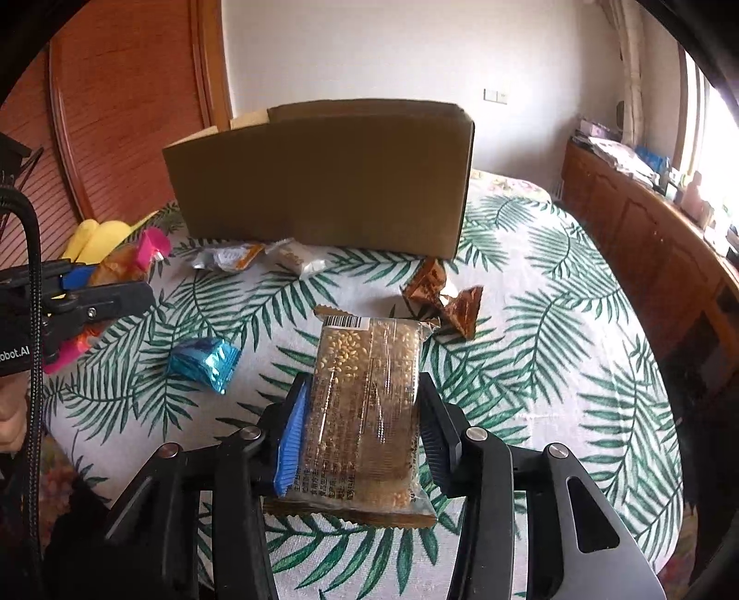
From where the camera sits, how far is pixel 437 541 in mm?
94

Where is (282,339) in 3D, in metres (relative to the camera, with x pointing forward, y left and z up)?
(0.186, 0.053, -0.022)

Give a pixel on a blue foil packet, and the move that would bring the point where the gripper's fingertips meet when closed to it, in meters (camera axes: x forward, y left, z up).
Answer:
(203, 365), offset (0.019, 0.095, 0.001)

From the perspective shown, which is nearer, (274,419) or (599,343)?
(274,419)

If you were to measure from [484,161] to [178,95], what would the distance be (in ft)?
6.238

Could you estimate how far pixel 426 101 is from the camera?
0.319 m

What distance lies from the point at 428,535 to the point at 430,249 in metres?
0.212

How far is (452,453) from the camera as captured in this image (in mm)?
67

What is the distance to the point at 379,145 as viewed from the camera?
18.3cm

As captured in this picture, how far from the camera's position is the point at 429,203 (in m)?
0.208

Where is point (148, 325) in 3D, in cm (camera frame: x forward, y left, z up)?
(19.9, 18.8, -1.7)

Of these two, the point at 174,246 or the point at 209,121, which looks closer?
the point at 174,246

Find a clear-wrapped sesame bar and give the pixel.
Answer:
[365, 416]

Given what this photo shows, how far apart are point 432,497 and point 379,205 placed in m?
0.206

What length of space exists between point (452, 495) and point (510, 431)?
92mm

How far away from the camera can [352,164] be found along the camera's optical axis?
0.198m

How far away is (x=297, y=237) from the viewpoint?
0.265 m

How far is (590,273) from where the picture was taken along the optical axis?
0.225m

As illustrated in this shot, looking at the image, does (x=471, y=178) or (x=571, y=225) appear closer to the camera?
(x=571, y=225)
